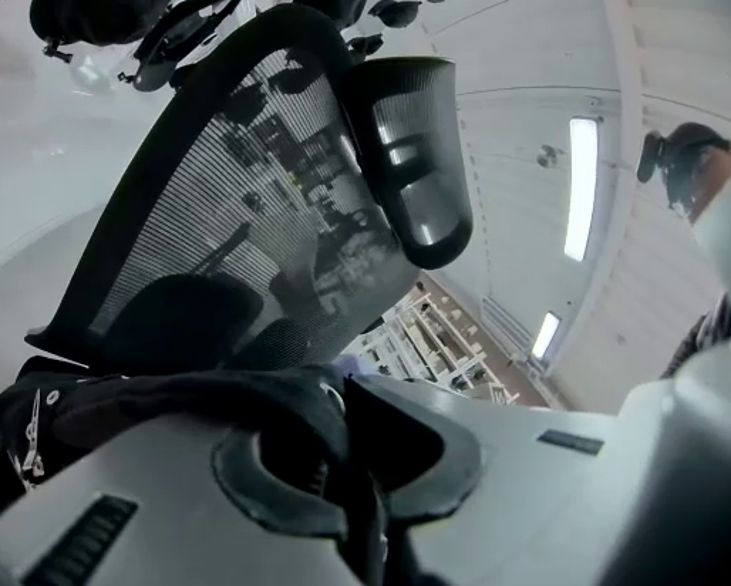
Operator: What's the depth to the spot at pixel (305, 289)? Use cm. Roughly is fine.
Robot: 31 cm
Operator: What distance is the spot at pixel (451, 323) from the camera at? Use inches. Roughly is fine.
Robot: 183 in
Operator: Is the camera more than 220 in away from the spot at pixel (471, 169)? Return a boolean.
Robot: false
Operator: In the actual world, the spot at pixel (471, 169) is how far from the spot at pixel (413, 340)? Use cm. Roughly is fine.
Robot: 343 cm
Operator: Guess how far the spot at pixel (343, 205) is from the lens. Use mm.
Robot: 281 mm
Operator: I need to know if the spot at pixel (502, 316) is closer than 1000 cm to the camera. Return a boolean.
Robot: true
